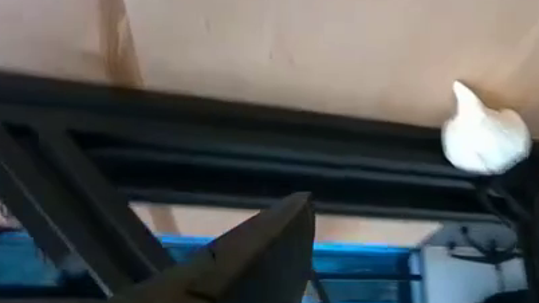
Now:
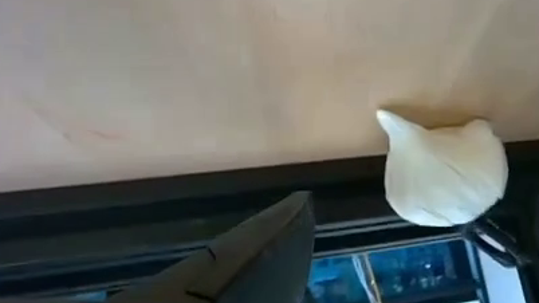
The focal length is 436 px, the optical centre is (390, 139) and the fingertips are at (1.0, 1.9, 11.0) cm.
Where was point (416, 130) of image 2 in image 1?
[477, 100]
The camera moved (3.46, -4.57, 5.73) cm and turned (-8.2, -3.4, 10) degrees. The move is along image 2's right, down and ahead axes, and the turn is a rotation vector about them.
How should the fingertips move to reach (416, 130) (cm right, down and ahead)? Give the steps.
In image 1: (477, 100)
Lens distortion: small
Without the rotation = (477, 100) rotated by (8.2, 3.4, -10) degrees = (493, 18)
Parallax in y = 18 - 130 = -112 px
Pixels from centre = 18 - 139 = -121 px
Depth = (focal length × move down - pixels from centre × move ahead) / parallax = (436 × (-4.57) - (-121) × 5.73) / (-112) = (-1992.52 - (-693.33)) / (-112) = -1299.19 / (-112) = 11.6 cm
Right of the camera = (x - centre x) × depth / focal length = (416 - 390) × 11.6 / 436 = 0.7 cm
Down from the camera = (y - centre y) × depth / focal length = (130 - 139) × 11.6 / 436 = -0.2 cm
From the fingertips = (right, down, depth) - fingertips = (0.7, -0.2, 11.6) - (1.0, 1.9, 11.0) = (-0.3, -2.1, 0.6) cm
Between the fingers? maybe
